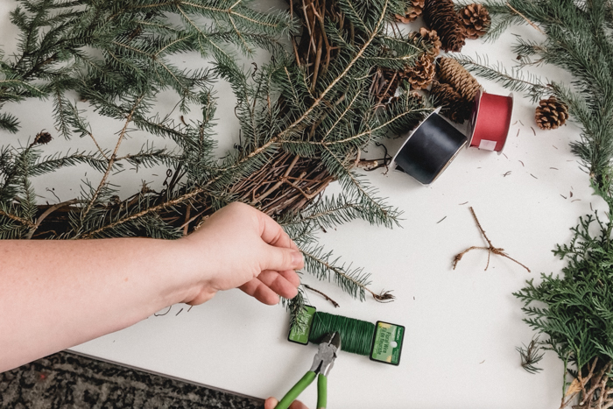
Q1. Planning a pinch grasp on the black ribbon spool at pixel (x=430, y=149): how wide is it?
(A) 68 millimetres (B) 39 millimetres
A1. (A)

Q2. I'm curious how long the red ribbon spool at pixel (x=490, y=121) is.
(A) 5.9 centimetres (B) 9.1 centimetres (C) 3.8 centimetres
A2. (A)

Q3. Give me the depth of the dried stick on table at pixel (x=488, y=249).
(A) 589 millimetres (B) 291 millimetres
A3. (A)

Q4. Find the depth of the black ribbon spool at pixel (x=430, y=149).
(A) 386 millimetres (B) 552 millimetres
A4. (B)

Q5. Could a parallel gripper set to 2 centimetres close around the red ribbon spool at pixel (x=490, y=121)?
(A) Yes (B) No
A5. (B)

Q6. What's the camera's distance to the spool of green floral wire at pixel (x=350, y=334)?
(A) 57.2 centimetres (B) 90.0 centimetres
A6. (A)

